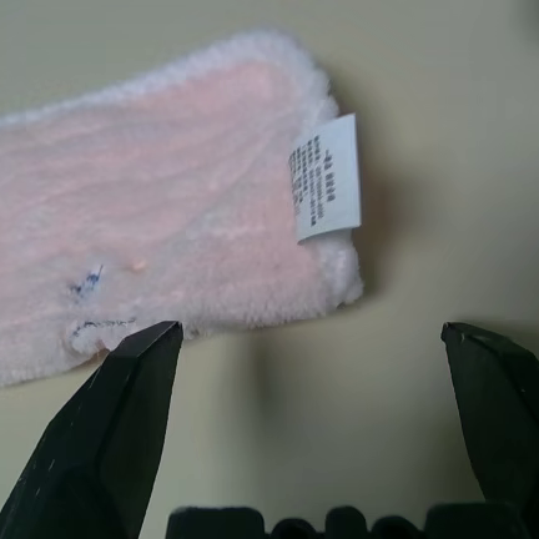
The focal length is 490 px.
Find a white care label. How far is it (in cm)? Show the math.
Location: (323, 177)
Opposite edges: (321, 124), (328, 233)
Size in pixels = √((328 - 321)² + (233 - 124)²) = 109 px
Real size ≈ 3.1 cm
Depth = focal length × real size / size in pixels = 490 × 3.1 / 109 = 13.9 cm
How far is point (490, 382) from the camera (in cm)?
9.8
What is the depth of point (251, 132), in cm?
16.3
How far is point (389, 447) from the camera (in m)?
0.131
